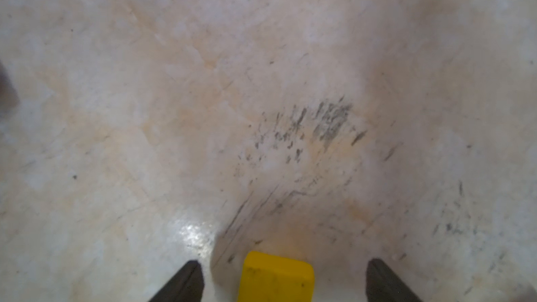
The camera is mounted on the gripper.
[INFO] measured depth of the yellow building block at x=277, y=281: 9 centimeters
